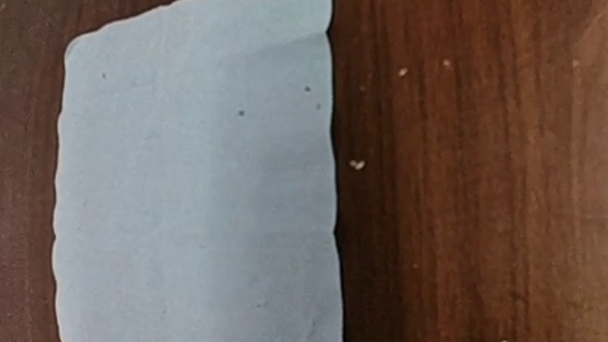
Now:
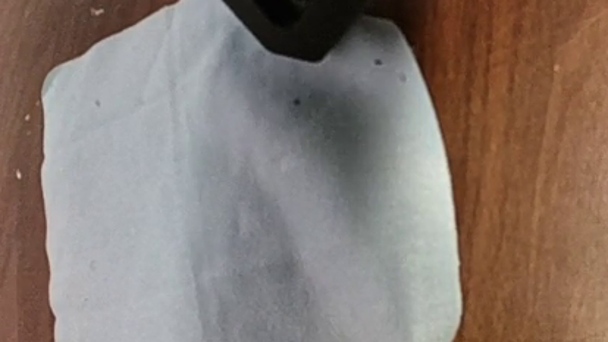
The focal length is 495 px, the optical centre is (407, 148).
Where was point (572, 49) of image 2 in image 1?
[585, 44]
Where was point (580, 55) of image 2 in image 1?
[593, 48]
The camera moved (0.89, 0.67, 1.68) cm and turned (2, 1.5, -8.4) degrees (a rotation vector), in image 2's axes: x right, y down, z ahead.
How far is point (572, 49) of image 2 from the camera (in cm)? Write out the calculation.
Match in image 1: (585, 44)
Lens distortion: too large to triangulate
Depth ~ 10.7 cm
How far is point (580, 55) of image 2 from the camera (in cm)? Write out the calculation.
Match in image 1: (593, 48)
Lens distortion: too large to triangulate
Depth ~ 10.6 cm
